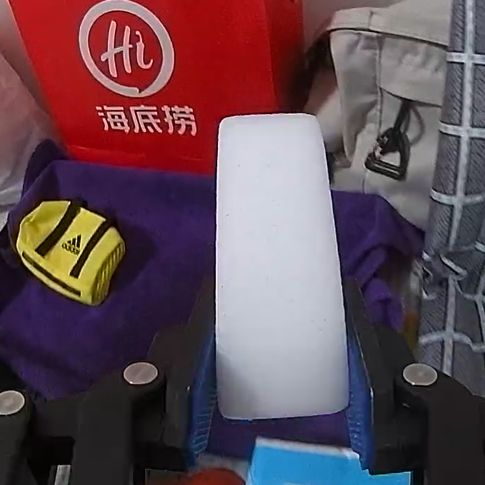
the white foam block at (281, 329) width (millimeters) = 28
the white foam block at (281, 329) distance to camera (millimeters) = 92
